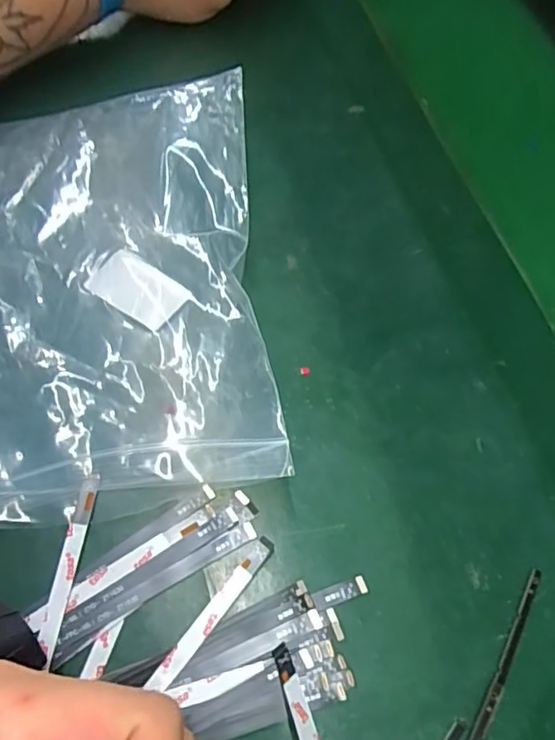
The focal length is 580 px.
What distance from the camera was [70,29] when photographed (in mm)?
372

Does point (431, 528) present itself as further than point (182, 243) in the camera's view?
No

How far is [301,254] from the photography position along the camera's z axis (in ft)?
1.01

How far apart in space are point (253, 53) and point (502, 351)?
26.2cm

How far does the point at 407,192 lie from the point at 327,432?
0.500 feet

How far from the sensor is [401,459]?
25.5cm

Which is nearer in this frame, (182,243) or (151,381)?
(151,381)

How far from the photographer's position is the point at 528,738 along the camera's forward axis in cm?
20.8

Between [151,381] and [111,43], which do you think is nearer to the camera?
[151,381]

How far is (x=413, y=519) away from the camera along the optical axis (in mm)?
242

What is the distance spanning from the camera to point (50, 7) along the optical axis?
35.3 cm

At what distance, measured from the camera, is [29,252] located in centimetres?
30.4

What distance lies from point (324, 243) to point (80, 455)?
16.5cm

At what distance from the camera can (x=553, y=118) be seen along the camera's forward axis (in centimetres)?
42.7

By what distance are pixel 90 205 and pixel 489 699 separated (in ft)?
0.99

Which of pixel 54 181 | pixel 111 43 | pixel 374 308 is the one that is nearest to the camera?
pixel 374 308

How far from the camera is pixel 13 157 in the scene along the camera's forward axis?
0.34 meters

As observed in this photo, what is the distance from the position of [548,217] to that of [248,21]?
24.1 cm

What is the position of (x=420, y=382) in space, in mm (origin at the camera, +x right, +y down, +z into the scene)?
(66, 7, 274)

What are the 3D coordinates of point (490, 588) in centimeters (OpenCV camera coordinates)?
(8.5, 8.9, 23.2)

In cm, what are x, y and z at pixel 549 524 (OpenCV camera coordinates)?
(11.3, 6.6, 24.5)

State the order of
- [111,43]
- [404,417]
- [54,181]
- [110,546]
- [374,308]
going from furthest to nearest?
[111,43] → [54,181] → [374,308] → [404,417] → [110,546]

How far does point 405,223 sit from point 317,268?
55 mm
